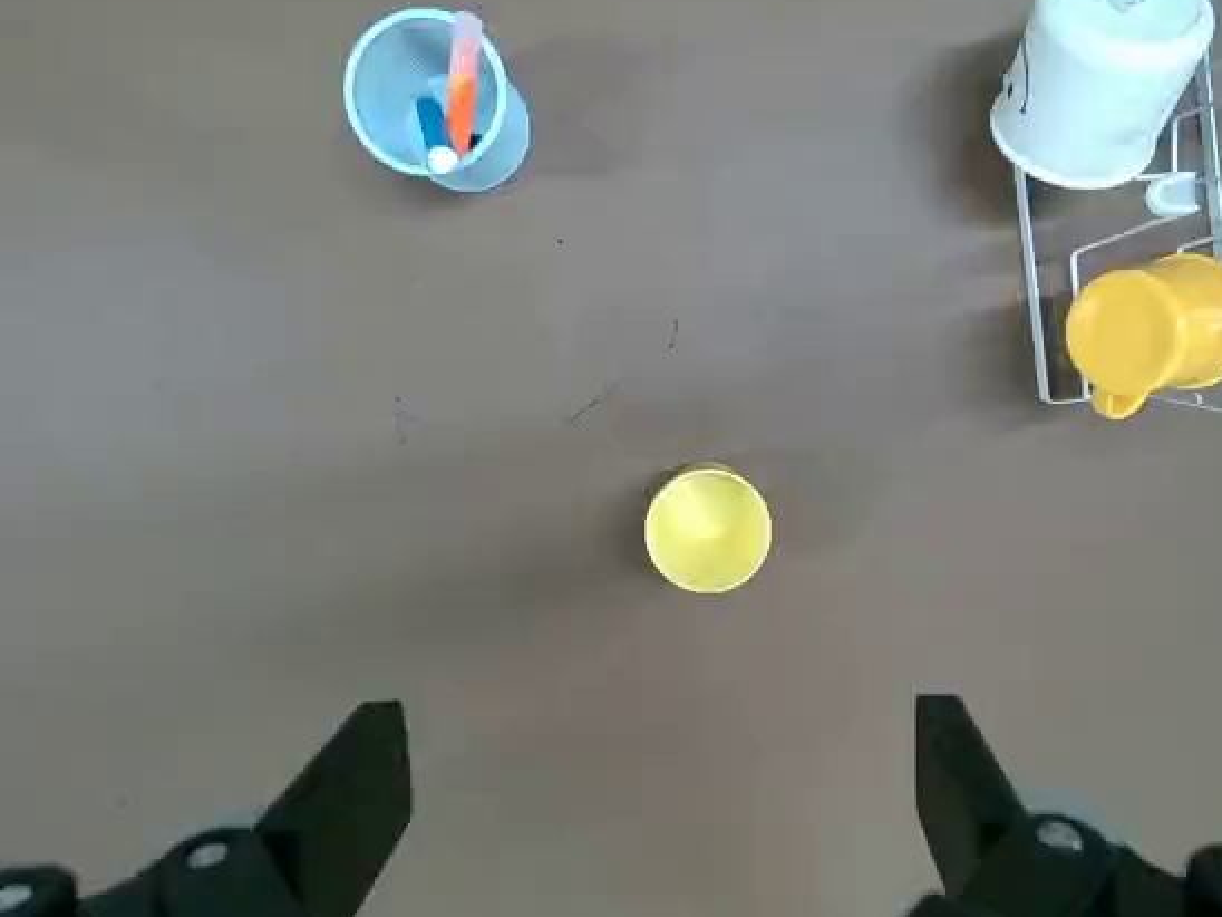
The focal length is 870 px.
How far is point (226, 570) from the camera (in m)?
0.599
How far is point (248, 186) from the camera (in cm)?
56.9
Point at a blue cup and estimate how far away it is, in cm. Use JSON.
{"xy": [398, 61], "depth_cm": 49.7}
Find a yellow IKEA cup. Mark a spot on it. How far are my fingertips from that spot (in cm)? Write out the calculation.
Where the fingertips would meet: at (669, 701), depth ≈ 15.6 cm
Yellow IKEA cup: at (1156, 326), depth ≈ 43.1 cm
Ahead = object depth - fingertip depth = 43.1 - 15.6 = 27.5 cm
Right of the fingertips ≈ 22.9 cm
Down from the fingertips ≈ -9.1 cm
Total distance = sqrt(ahead^2 + right^2 + down^2) = sqrt(27.5^2 + 22.9^2 + (-9.1)^2) = 36.9 cm
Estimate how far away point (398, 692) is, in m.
0.611
